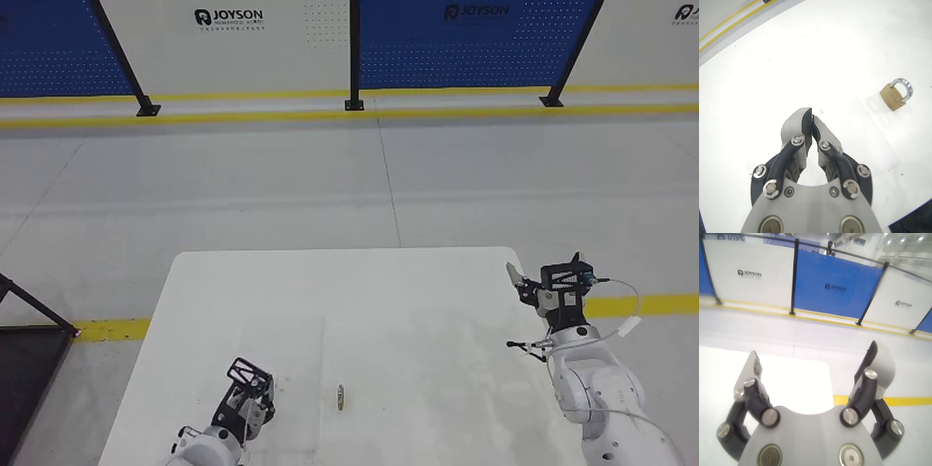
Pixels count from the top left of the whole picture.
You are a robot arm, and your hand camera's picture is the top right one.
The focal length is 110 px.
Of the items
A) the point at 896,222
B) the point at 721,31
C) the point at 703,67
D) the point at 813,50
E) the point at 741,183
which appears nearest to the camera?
the point at 896,222

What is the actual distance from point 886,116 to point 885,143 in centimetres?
5.0

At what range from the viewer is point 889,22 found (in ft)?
0.82

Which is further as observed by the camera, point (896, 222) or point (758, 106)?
point (758, 106)

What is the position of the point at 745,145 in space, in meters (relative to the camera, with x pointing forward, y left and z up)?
(0.223, 0.152, -0.063)

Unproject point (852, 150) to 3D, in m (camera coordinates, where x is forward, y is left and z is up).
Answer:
(0.186, -0.065, -0.059)

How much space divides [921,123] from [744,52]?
479mm

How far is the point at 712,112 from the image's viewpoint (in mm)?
268

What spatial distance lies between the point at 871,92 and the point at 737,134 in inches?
12.02

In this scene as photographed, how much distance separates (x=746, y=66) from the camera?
0.29 meters

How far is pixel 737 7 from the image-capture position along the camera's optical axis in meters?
1.32

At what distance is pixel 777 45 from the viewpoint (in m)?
0.29

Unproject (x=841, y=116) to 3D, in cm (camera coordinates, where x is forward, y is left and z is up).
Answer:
(20.6, -5.1, 0.0)

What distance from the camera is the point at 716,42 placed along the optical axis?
134.1 centimetres

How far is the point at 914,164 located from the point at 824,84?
22.1 centimetres

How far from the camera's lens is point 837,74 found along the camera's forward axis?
23.3cm

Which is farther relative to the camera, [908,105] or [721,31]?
[721,31]

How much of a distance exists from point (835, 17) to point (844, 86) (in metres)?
0.23

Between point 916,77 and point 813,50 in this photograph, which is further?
point 813,50

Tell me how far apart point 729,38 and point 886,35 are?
75.29 inches

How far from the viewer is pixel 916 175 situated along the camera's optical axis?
0.16 metres

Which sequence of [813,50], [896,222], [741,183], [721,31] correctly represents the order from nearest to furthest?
[896,222] → [741,183] → [813,50] → [721,31]

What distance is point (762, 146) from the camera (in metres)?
0.22
